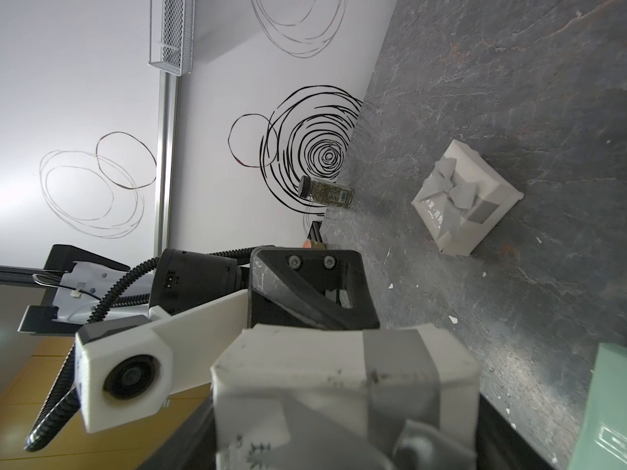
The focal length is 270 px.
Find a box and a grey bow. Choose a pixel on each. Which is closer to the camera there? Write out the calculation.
Box: pixel (465, 197), depth ≈ 22.2 cm
Grey bow: pixel (438, 184), depth ≈ 25.4 cm
Depths: 22.2 < 25.4
Closer: box
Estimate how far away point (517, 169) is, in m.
0.23
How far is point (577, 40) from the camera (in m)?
0.20
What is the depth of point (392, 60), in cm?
49.3
